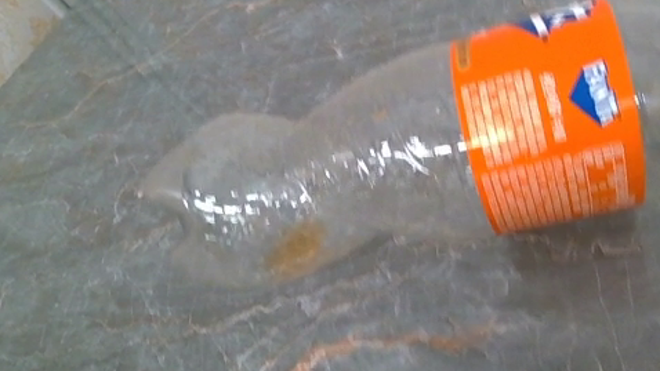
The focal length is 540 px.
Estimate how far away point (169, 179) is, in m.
0.209
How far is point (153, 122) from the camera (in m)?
0.356
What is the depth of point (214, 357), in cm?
23.5
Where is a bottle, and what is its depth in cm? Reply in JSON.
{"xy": [601, 102], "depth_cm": 14.9}
